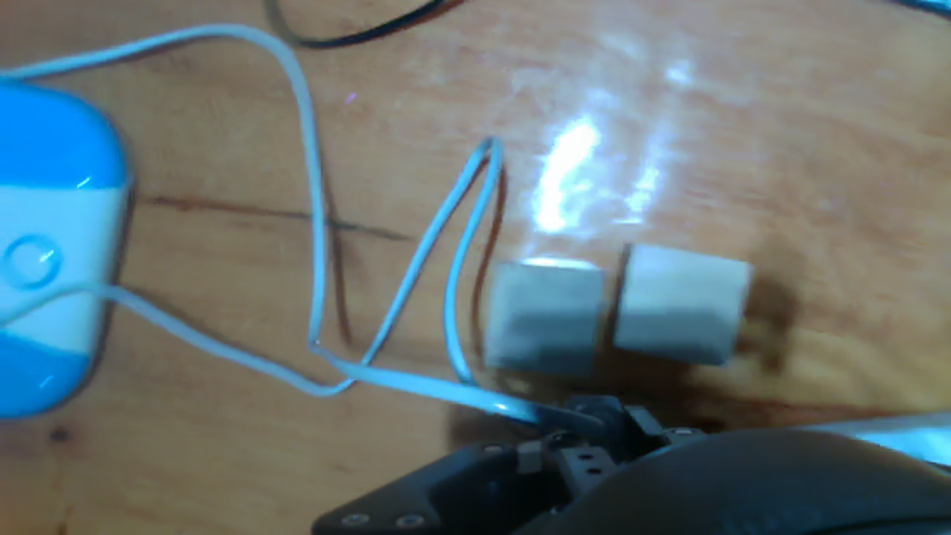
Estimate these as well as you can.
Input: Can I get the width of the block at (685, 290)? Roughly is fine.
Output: 2 inches.
